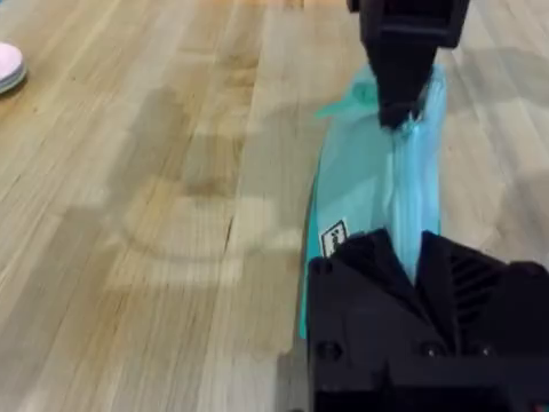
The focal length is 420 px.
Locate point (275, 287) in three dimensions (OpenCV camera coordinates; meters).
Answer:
(0.001, 0.055, 0.282)

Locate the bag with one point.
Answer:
(356, 200)

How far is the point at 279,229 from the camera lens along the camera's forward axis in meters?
0.313

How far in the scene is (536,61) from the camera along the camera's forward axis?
18.83 inches

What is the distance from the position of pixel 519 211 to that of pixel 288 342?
0.220 meters

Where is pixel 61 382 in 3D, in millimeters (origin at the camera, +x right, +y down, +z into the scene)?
(-120, 100, 243)

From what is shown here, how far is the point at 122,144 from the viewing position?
1.207 feet

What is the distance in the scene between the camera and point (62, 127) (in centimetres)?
38.0

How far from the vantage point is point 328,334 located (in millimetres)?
125

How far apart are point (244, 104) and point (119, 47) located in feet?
0.548

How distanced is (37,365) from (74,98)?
0.834ft

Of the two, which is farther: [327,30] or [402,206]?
[327,30]

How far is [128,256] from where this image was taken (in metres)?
0.296

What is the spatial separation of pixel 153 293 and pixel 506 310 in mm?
214

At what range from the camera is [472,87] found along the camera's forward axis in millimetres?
439

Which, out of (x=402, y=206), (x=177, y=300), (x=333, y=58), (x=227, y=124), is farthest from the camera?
(x=333, y=58)

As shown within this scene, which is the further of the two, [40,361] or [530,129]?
[530,129]

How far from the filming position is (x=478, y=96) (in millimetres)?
429
